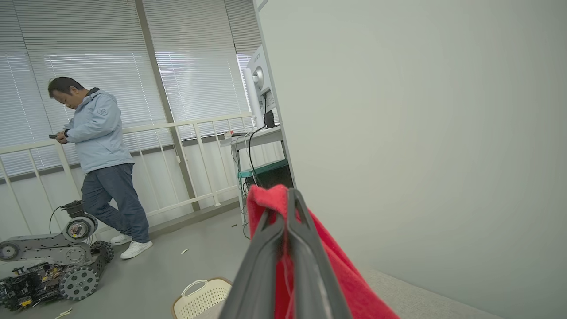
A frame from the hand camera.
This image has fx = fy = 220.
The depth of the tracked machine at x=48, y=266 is 4.3 feet.
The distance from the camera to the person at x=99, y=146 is 5.1 feet.
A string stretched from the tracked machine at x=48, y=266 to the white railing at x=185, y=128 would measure 5.2 feet.
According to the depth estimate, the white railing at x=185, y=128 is 7.8 feet from the camera.
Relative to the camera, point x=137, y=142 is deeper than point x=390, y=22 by 5.3 feet.
